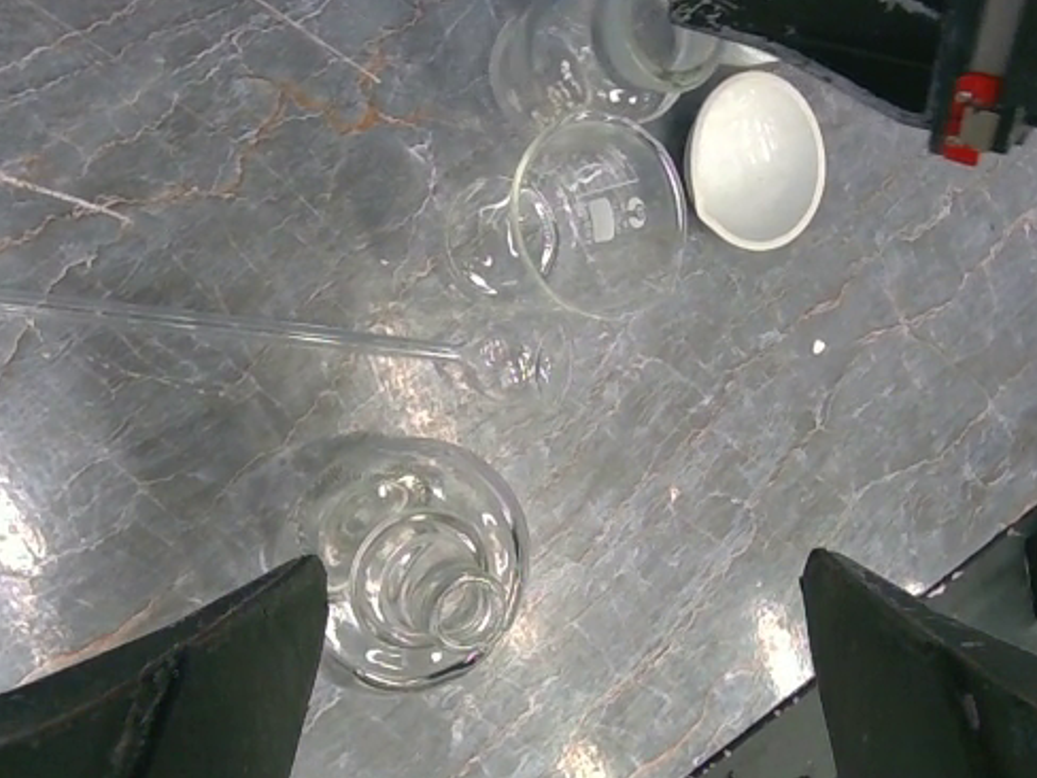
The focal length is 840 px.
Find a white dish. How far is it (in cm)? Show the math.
Location: (757, 149)
Opposite edges: (756, 73), (756, 249)
Span in the image = 249 - 73 = 176 px
Physical span: about 6.4 cm
Depth = focal length * physical span / span in the image = 840 * 6.4 / 176 = 30.5 cm
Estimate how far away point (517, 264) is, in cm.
29.9
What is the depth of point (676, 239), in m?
0.32
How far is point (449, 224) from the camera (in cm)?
28.5
